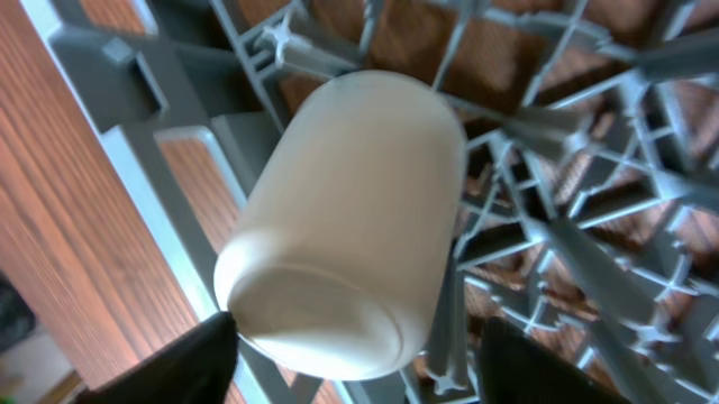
Q: What's the camera depth reading for the surface at (311, 250)? Reply in plain English.
A: About 8.8 cm.
Q: Say which is more distant from the camera: the surface at (439, 323) or the surface at (112, 282). Reply in plain English.
A: The surface at (112, 282), I'd say.
Q: whether the surface at (501, 345) is farther from the viewer than the surface at (324, 102)
(Y/N)
A: N
Q: Find which of the surface at (130, 314) and the surface at (495, 349) lies farther from the camera. Reply in plain English.
A: The surface at (130, 314) is farther.
Q: How far do you reckon the surface at (112, 282) is from the surface at (311, 250)? Reply in plain English.
A: ~23.9 cm
